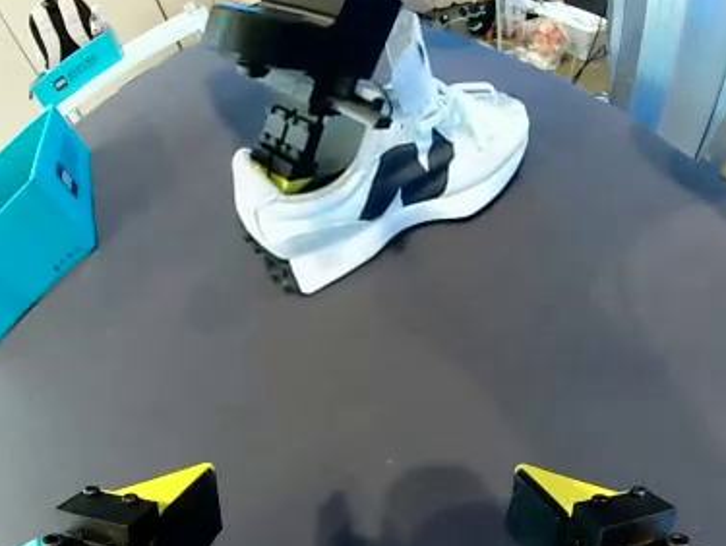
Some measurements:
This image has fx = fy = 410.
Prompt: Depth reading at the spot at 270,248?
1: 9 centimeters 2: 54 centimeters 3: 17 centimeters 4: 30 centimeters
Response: 4

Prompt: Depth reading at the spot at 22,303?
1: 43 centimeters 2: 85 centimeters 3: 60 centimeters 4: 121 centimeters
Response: 1

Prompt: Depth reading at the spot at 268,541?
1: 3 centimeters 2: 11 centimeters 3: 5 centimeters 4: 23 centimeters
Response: 4

